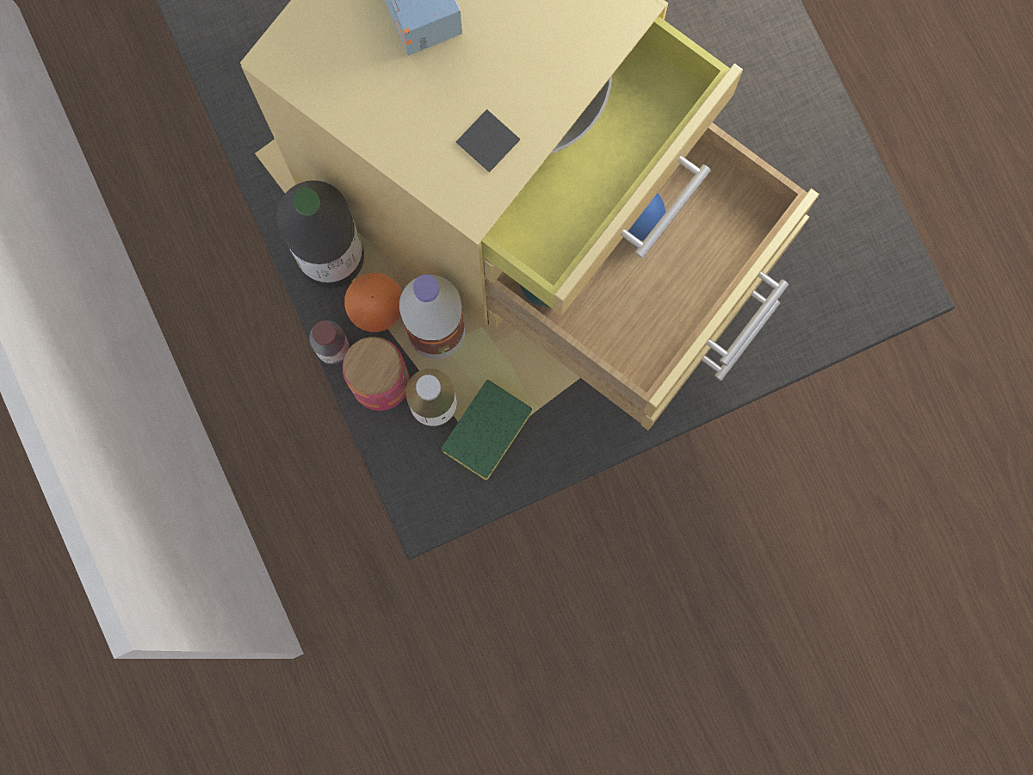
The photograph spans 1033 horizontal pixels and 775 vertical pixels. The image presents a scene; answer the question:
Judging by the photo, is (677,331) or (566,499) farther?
(566,499)

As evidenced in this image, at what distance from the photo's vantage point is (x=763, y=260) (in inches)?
87.68

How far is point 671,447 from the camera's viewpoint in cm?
344.0

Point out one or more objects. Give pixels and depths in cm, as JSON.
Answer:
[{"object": "bottle", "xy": [431, 397], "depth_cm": 234.9}]

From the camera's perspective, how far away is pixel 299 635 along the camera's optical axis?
3392mm

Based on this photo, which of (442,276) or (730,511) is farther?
(730,511)

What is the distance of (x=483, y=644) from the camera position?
11.123 feet

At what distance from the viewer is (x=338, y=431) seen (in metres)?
3.444

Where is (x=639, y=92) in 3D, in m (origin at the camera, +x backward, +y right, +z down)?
(-2.139, 0.138, -0.331)

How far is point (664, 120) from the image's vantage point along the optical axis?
2.134 meters

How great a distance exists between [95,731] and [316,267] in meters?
1.325

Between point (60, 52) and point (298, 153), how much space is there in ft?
4.641

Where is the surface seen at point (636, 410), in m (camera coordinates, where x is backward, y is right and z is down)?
(-2.331, 0.147, 0.028)

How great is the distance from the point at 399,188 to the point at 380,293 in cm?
44.1

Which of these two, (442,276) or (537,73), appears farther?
(442,276)

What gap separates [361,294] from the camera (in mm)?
2462

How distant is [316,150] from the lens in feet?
7.175

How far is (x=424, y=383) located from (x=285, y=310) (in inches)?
46.17
